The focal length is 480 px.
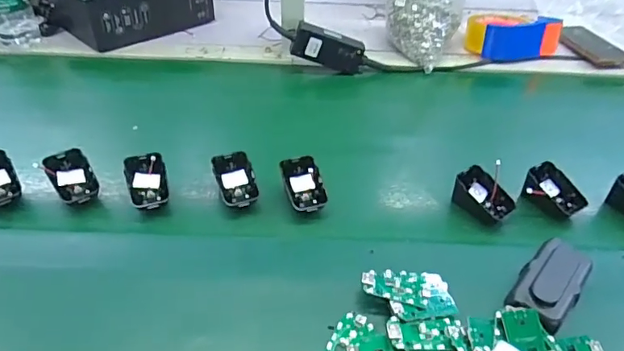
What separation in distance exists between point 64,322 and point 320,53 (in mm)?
534

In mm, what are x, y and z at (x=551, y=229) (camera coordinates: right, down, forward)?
(273, 61, 545)

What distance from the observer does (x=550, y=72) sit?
85.7 centimetres

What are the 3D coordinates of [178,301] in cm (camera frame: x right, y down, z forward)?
(-12.2, 11.5, 43.6)

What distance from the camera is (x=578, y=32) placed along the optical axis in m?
0.958

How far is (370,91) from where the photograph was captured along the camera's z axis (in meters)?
0.825

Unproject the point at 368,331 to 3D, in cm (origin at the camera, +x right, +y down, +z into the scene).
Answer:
(5.1, 14.1, 43.2)

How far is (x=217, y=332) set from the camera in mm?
422

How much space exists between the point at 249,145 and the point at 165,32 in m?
0.317

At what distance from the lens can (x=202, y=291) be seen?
1.471ft

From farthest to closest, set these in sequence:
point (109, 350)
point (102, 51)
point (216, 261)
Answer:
point (102, 51), point (216, 261), point (109, 350)

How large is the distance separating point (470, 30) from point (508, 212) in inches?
17.40

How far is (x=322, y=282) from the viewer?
1.522 feet

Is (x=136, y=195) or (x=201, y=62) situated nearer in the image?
(x=136, y=195)

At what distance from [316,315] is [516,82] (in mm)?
654

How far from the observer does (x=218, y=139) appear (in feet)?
2.359

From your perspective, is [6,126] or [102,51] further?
[102,51]

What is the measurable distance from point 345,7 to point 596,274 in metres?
0.735

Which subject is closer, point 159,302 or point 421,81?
point 159,302

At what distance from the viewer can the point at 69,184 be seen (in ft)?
1.787

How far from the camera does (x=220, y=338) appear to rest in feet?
1.377

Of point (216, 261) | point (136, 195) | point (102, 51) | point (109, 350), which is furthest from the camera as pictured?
point (102, 51)

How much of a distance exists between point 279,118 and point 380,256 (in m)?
0.351
